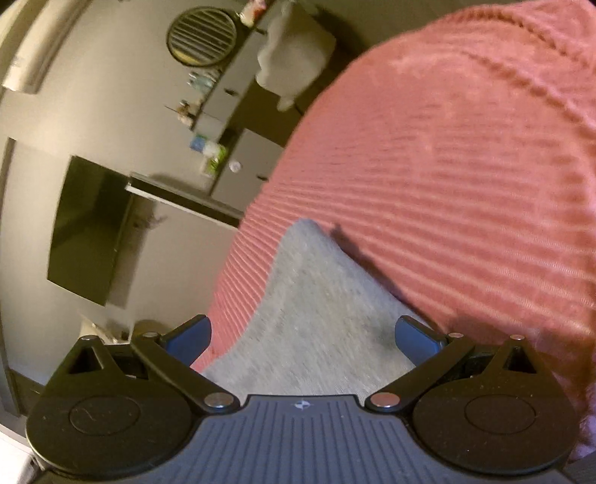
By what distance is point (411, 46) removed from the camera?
313mm

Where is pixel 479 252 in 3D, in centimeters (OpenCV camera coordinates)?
(11.6, 0.6, 15.4)

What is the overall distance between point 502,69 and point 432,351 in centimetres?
24.3

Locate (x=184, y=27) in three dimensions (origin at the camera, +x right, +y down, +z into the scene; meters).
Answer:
(-0.674, -1.267, 1.202)

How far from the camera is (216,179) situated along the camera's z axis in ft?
4.467

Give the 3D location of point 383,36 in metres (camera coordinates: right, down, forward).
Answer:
(0.406, -1.002, 1.057)

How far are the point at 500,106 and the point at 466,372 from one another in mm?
203

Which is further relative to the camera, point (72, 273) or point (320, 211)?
point (72, 273)

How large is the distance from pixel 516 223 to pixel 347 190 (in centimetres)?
19.7

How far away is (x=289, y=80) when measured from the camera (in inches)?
42.97

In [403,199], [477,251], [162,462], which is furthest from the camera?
[403,199]

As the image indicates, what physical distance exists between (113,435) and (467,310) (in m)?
0.182

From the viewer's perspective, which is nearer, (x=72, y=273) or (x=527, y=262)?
(x=527, y=262)

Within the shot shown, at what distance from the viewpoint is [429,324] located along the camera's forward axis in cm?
17.3

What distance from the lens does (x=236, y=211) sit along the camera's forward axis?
1.553 meters

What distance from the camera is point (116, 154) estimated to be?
1.402 metres

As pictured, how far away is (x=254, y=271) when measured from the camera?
0.457m

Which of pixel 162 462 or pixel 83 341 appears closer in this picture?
pixel 162 462

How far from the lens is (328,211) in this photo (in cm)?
33.0

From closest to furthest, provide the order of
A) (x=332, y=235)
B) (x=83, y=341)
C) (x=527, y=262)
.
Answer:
1. (x=83, y=341)
2. (x=527, y=262)
3. (x=332, y=235)

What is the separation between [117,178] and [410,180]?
1.741 meters

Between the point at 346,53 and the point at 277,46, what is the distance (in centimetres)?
56.6

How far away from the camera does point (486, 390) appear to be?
0.163 ft
